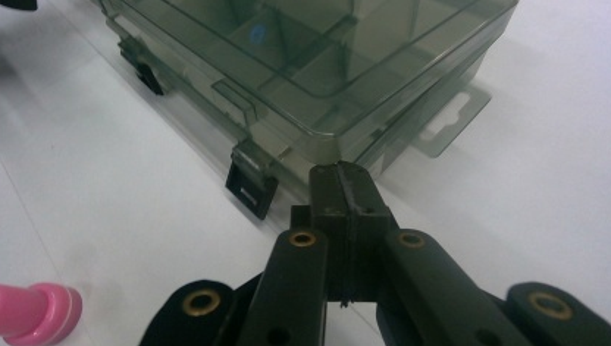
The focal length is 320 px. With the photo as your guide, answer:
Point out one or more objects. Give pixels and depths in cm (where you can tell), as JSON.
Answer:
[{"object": "box", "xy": [312, 63]}, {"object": "latch", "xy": [253, 189], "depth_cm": 15.0}]

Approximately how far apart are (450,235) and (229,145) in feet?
0.409

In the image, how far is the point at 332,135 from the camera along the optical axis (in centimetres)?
9.3

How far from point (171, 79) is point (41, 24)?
20.0 centimetres

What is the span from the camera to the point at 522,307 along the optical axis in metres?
0.055

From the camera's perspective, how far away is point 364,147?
0.109m

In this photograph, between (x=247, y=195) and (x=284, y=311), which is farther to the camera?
(x=247, y=195)

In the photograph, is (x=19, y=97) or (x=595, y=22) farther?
(x=19, y=97)

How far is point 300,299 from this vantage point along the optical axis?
0.178 feet

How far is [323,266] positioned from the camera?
0.207 ft

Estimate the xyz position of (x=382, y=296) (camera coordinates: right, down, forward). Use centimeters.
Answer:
(1.8, 2.9, 7.6)

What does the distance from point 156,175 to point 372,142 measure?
0.424 feet

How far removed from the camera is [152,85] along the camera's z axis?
201 millimetres

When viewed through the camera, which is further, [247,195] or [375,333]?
[247,195]

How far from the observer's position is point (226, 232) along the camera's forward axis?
0.524 ft

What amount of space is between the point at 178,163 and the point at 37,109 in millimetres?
129

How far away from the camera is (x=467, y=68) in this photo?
149 millimetres

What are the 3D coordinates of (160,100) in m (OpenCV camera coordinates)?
(-0.096, -0.048, 0.211)
